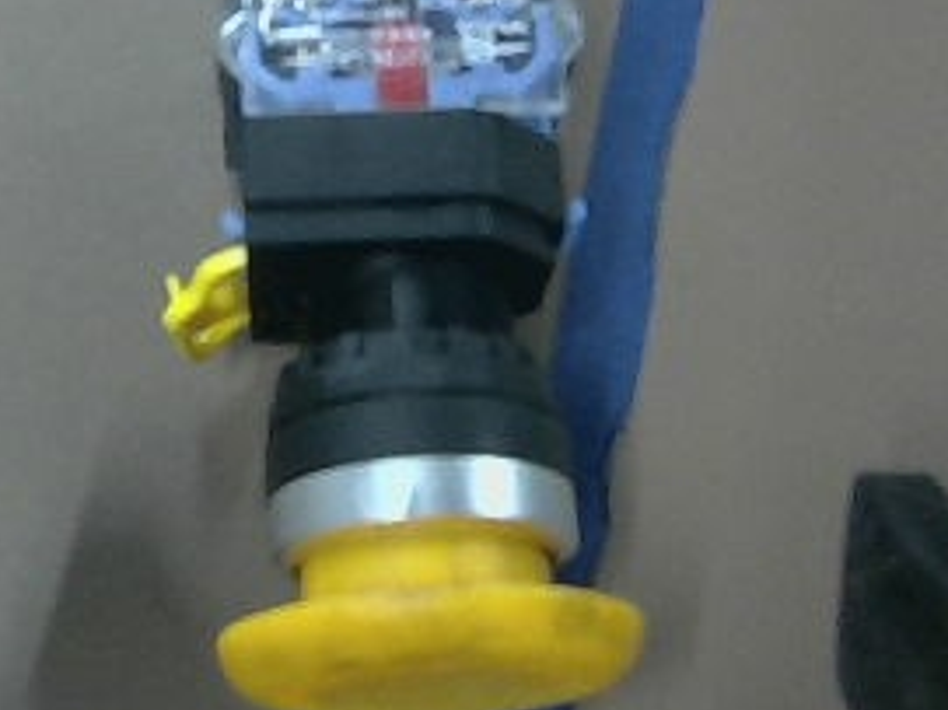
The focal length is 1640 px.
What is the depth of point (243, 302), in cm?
16.8
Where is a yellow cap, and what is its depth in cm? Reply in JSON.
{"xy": [442, 620], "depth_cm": 13.6}
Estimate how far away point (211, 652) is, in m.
0.168
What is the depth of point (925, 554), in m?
0.130
